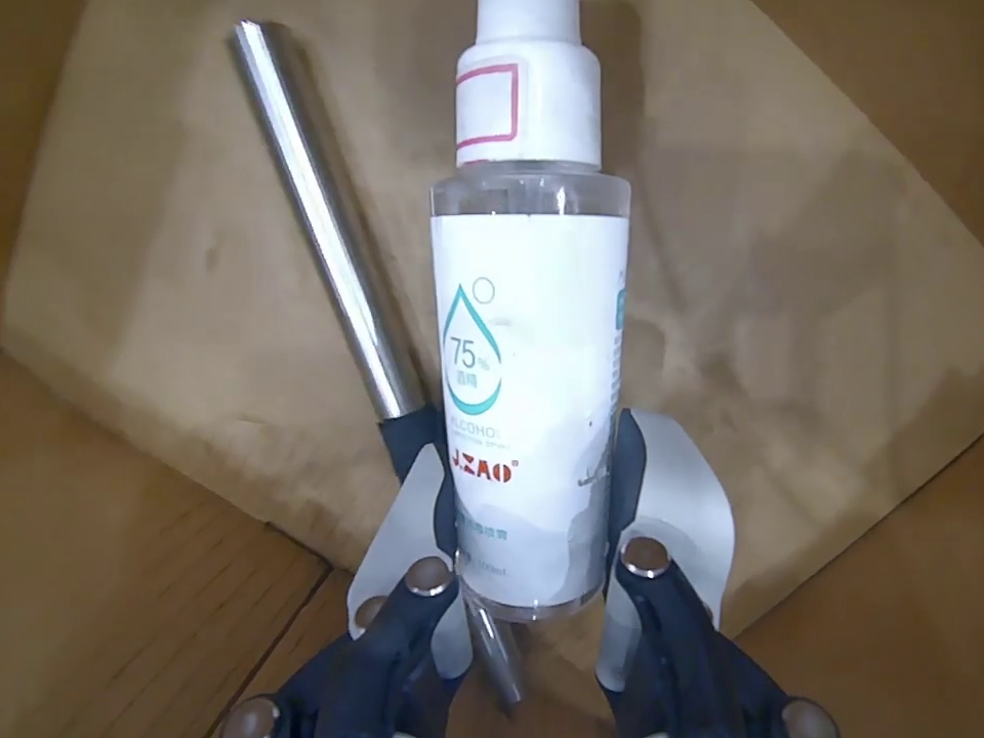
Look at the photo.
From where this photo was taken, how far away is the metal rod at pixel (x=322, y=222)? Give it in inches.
5.2 inches

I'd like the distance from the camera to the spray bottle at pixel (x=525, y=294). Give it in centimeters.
8.4 centimeters

